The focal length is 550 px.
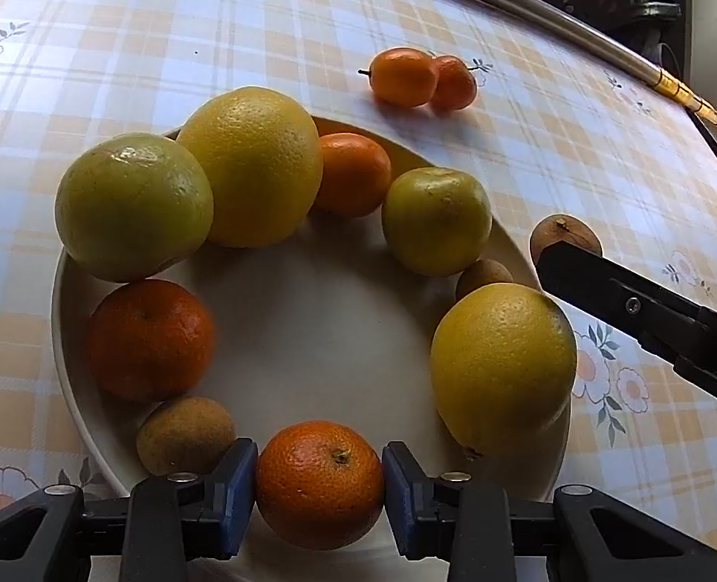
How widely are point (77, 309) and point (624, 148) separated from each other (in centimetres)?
44.0

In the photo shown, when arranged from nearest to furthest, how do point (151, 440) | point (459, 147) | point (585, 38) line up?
point (151, 440), point (459, 147), point (585, 38)

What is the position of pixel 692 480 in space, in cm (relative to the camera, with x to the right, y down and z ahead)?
(19.2, 10.3, 26.1)

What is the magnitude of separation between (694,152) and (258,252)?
53.6cm

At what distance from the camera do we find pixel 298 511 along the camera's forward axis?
125mm

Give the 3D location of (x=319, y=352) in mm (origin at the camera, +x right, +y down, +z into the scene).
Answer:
(-14, 23, 206)

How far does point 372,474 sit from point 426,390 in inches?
3.41

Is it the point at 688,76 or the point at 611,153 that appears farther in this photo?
the point at 688,76

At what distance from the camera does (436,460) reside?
0.648ft

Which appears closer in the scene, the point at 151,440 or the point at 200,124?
the point at 151,440

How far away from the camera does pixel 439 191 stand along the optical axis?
214mm

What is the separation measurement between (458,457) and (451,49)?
1.031 ft

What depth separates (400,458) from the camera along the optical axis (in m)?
0.132

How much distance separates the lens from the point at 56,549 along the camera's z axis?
0.223ft

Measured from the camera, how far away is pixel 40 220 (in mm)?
190

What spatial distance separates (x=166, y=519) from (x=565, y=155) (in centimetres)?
36.7

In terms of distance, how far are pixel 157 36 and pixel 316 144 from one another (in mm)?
149

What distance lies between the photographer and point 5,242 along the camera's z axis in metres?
0.178

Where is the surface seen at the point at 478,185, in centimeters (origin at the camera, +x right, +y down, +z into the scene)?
(4.9, -4.3, 22.3)

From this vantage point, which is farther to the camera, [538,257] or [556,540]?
[538,257]

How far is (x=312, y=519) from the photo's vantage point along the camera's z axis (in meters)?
0.125

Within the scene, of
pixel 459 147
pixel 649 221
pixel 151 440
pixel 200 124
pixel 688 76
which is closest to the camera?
pixel 151 440

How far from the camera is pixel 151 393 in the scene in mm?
148
